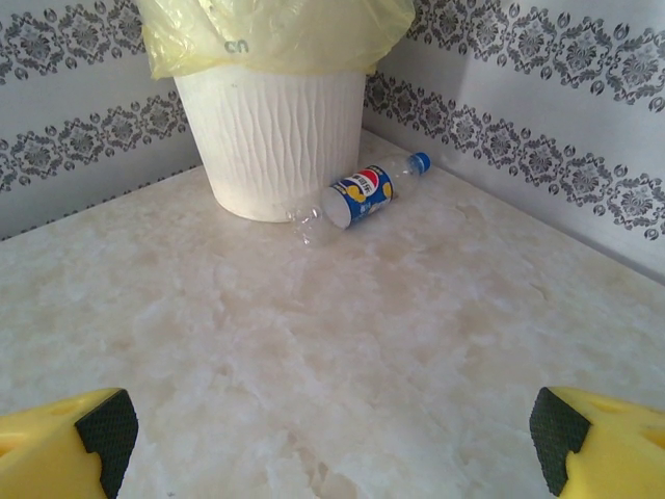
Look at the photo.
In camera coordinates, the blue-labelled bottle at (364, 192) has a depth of 52 cm.
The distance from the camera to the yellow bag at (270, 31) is 37 cm.
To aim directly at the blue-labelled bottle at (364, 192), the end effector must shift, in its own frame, down.
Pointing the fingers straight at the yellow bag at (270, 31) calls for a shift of 6 cm left and 9 cm up.
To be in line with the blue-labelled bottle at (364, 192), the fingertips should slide 4 cm right.
